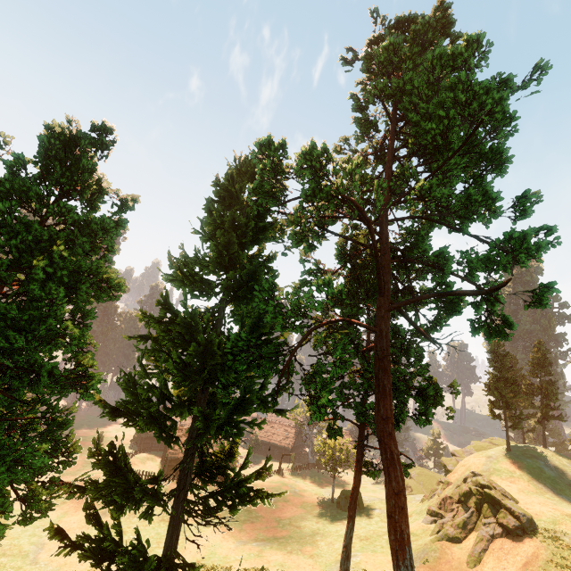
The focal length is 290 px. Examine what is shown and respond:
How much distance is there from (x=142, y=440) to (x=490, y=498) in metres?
63.3

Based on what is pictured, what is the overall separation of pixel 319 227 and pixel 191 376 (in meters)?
11.0

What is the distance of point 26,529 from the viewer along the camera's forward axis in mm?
30359

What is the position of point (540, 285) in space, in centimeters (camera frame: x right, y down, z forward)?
(1168, 2, 1309)

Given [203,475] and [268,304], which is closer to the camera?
[268,304]

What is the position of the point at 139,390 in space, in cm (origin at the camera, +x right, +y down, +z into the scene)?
(-683, 491, 1336)

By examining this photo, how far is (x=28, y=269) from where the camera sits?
25.1ft

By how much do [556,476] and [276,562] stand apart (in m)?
34.7

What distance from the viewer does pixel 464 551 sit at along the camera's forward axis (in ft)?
86.9

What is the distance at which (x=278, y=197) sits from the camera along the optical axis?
51.3ft

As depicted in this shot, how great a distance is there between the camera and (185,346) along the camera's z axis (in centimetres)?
1410

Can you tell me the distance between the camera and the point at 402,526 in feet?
34.0

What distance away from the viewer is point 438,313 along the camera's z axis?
18.7 m

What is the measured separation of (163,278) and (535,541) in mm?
36800

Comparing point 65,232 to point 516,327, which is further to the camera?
point 516,327

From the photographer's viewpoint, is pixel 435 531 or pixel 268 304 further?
pixel 435 531

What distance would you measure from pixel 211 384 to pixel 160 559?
737 centimetres

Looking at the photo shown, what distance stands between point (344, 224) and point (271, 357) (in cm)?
1362

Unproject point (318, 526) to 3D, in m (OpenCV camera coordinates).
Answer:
(4.27, 31.62, 37.41)

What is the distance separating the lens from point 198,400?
631 inches

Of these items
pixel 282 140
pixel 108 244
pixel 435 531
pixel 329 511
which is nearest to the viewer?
pixel 108 244

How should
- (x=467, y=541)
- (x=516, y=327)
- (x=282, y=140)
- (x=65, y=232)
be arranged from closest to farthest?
(x=65, y=232)
(x=282, y=140)
(x=516, y=327)
(x=467, y=541)

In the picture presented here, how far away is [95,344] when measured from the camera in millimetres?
10781
